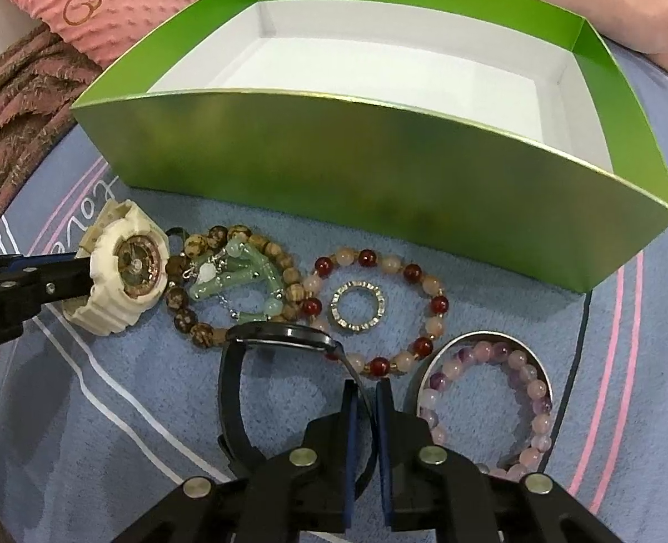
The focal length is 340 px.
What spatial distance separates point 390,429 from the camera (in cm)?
8.7

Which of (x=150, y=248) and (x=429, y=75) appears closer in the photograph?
(x=150, y=248)

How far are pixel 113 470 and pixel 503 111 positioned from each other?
0.993 ft

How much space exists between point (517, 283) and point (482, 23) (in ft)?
0.68

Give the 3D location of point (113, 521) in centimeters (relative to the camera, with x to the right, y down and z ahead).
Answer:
(-11.0, 11.3, 10.4)

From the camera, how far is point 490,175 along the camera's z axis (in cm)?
9.9

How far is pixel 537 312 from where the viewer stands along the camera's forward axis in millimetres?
131

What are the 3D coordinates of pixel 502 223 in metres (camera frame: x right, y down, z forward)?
(0.062, -0.019, 0.116)

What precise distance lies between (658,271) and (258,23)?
1.194 ft

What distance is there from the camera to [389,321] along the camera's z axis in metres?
0.14

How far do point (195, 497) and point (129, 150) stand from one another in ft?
0.54

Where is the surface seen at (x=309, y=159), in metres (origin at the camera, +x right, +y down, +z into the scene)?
(-0.009, -0.041, 0.122)

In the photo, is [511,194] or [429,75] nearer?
[511,194]

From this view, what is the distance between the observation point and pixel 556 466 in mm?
101

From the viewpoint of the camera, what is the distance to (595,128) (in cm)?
14.1

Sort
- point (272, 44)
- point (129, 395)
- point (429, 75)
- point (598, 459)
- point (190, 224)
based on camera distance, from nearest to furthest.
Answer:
point (598, 459) → point (129, 395) → point (190, 224) → point (429, 75) → point (272, 44)

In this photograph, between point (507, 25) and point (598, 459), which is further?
point (507, 25)

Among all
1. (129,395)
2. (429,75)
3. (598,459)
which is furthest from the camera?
(429,75)

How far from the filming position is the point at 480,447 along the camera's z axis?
11.0cm

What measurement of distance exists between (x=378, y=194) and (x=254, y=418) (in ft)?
0.33

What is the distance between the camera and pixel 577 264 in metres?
0.12

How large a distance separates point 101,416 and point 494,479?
0.545 feet

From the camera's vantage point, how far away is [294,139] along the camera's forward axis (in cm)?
11.5
